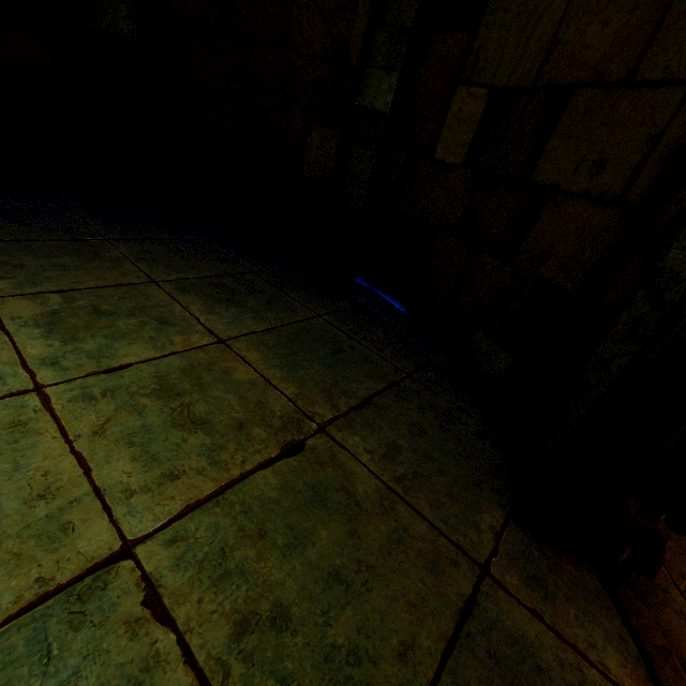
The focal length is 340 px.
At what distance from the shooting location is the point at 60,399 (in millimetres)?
1852

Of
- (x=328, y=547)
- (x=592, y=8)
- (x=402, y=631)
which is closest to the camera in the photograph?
(x=402, y=631)

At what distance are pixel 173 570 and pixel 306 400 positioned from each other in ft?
3.99

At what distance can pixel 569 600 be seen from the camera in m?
1.64

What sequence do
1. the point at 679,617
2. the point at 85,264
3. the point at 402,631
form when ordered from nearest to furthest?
the point at 402,631
the point at 679,617
the point at 85,264

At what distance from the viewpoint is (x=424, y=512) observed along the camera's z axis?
1.85 meters

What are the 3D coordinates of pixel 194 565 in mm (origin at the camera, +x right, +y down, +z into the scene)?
(-588, 881, 1358)

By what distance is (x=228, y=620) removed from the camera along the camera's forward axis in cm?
124

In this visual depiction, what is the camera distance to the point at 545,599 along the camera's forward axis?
161 centimetres

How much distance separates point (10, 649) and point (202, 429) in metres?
1.01

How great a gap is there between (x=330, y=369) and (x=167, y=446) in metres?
1.32

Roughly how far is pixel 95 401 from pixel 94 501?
0.64m

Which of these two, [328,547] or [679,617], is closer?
[328,547]

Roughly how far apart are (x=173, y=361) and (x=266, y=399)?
70cm

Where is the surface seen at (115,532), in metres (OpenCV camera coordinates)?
(-0.92, 0.76, 1.38)

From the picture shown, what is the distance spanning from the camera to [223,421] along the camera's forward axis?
6.61ft

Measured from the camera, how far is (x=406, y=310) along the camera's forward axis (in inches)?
159

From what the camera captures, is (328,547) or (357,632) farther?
(328,547)

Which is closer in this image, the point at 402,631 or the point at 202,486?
the point at 402,631

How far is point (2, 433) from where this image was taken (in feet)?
5.27

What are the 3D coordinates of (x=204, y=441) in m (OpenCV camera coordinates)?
(-0.76, 0.53, 1.87)

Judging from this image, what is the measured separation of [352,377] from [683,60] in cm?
271

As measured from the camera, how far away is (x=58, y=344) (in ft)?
7.21
